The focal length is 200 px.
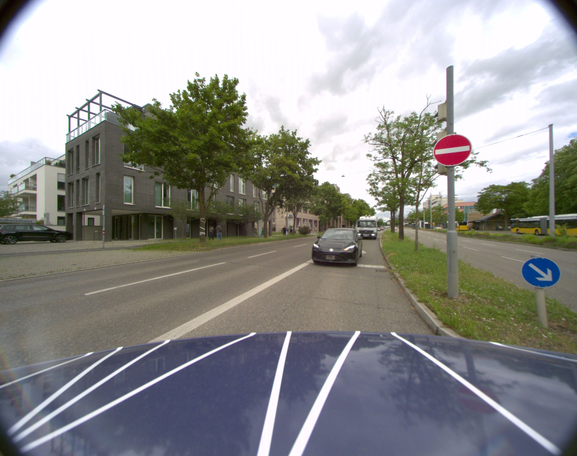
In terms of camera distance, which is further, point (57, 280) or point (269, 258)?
point (269, 258)

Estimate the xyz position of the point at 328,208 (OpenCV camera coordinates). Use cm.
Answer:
(866, -484, 4574)

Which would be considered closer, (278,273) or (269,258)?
(278,273)

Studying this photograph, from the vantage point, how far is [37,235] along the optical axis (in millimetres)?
16493

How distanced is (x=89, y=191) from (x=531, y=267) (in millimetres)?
31991

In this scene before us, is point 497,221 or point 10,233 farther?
point 497,221

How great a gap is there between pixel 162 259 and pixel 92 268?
8.08 feet

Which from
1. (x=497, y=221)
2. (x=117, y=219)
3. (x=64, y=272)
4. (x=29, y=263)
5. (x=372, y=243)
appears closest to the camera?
(x=64, y=272)

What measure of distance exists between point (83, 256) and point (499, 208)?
79.7m

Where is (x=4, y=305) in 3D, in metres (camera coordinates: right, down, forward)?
(-5.88, 1.54, 4.18)

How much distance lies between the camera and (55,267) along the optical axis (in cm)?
776

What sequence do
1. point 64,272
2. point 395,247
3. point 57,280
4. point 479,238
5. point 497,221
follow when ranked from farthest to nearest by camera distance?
point 497,221 → point 479,238 → point 395,247 → point 64,272 → point 57,280

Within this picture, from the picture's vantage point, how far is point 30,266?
7982 millimetres

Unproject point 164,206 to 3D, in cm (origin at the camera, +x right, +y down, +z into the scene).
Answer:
(-1341, -251, 2176)

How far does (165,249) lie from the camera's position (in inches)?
508

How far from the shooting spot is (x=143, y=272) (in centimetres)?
704

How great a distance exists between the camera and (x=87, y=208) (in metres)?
19.1

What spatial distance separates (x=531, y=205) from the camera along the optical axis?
38.5m

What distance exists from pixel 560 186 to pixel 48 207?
72.5 m

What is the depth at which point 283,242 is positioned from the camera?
2049 cm

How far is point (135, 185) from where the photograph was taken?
19.3 meters

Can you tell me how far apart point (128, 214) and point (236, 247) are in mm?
16879

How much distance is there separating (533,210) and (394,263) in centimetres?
5161
